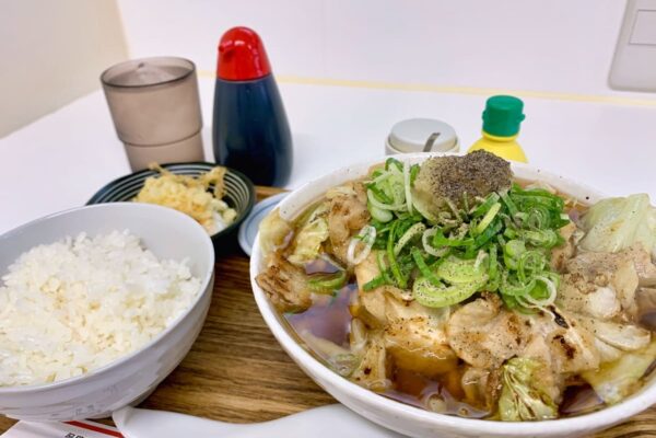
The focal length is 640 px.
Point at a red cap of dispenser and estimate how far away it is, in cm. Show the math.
Position in the image: (242, 56)
Edge pixels: (232, 29), (250, 79)
Size in the image = sqrt((250 - 232)^2 + (79 - 29)^2) = 53 px
True size: about 4.9 cm
Depth = focal length * true size / size in the image = 640 * 4.9 / 53 = 59.2 cm
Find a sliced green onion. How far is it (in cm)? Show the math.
Position in the image: (394, 260)
Edge pixels: (394, 222), (401, 288)
Size in the image = sqrt((401 - 394)^2 + (288 - 222)^2) = 66 px
True size: about 3.9 cm
Depth = focal length * true size / size in the image = 640 * 3.9 / 66 = 37.8 cm
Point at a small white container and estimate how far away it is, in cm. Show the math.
Position in the image: (421, 137)
Edge pixels: (385, 139), (457, 137)
Size in the image = sqrt((457 - 385)^2 + (139 - 137)^2) = 72 px
True size: about 6.4 cm
Depth = focal length * true size / size in the image = 640 * 6.4 / 72 = 56.9 cm
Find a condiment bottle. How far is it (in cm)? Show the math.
Position in the image: (249, 112)
Edge pixels: (233, 27), (264, 184)
Size in the image = sqrt((264 - 233)^2 + (184 - 27)^2) = 160 px
True size: about 14.9 cm
Depth = focal length * true size / size in the image = 640 * 14.9 / 160 = 59.6 cm
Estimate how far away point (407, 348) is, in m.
0.369
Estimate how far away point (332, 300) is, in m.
0.406
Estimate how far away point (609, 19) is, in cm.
70.0
